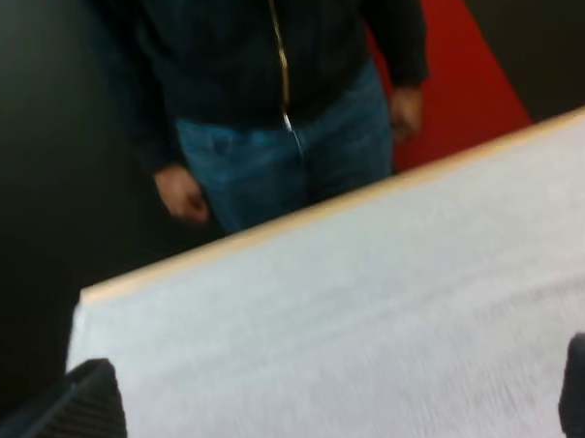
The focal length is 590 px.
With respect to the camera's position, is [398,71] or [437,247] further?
[398,71]

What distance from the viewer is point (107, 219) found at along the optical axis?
1.59 metres

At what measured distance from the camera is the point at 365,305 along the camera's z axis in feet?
2.24

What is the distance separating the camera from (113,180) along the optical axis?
5.055 ft

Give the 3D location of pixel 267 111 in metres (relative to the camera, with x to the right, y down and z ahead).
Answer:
(-0.037, -0.162, 0.898)

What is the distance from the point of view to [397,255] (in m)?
0.73

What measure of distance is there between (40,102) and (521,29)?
1094 mm

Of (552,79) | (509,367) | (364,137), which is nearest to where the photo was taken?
(509,367)

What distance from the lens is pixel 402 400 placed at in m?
0.55

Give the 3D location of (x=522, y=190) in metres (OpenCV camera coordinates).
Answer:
(0.290, -0.035, 0.743)

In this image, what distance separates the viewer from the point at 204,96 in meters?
0.88

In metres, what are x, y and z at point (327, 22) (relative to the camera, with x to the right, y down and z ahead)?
(0.049, -0.269, 0.817)

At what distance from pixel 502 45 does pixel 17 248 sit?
1299mm

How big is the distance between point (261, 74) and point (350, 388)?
1.507 ft

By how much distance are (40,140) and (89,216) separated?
229 millimetres

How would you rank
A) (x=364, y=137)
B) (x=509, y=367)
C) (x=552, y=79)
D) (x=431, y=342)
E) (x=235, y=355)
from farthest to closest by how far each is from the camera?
1. (x=552, y=79)
2. (x=364, y=137)
3. (x=235, y=355)
4. (x=431, y=342)
5. (x=509, y=367)

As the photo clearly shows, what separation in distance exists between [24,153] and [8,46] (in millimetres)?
254

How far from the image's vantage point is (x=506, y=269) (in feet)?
2.15

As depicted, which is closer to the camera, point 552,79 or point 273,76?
point 273,76

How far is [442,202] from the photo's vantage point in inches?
30.85

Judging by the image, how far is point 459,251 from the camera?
27.68 inches

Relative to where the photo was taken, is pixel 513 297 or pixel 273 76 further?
pixel 273 76

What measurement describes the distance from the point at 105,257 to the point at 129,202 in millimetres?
181
